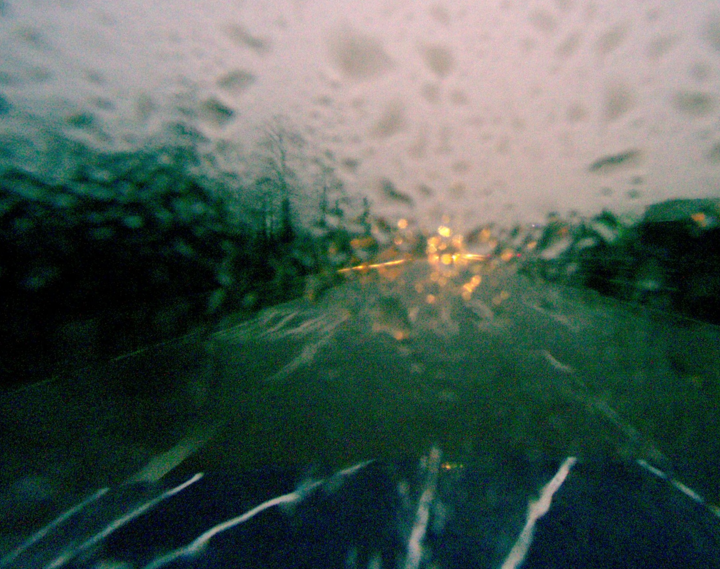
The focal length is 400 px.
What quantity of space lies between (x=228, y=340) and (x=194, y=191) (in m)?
6.27

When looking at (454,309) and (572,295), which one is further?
(572,295)

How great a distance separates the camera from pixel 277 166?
5174 cm

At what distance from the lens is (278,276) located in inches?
1366

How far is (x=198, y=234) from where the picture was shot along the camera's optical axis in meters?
13.8

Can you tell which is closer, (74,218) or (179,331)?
(179,331)

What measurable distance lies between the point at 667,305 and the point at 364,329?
25.6 ft

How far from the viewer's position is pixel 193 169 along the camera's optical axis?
44.8 ft

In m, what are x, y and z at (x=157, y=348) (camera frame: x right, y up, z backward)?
(-3.97, -1.26, -9.27)

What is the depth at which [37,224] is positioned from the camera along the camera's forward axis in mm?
23873

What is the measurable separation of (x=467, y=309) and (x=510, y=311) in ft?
4.37

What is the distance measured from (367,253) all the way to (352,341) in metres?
65.3

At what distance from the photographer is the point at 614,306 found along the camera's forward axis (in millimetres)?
9990

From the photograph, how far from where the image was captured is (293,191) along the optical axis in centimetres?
5183

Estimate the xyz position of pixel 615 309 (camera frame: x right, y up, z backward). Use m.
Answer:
(6.84, -0.71, -9.61)

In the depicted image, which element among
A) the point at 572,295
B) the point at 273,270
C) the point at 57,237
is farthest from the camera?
the point at 273,270

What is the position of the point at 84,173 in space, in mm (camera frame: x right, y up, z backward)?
(-23607, 10032, -40338)

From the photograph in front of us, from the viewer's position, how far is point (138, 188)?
14.1m

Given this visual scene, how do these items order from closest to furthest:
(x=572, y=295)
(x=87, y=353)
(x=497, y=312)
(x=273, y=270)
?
1. (x=87, y=353)
2. (x=497, y=312)
3. (x=572, y=295)
4. (x=273, y=270)

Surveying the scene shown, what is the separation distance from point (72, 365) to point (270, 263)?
29.7m

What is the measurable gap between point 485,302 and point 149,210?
11.1 meters

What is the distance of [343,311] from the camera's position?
12797mm

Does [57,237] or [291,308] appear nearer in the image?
[291,308]
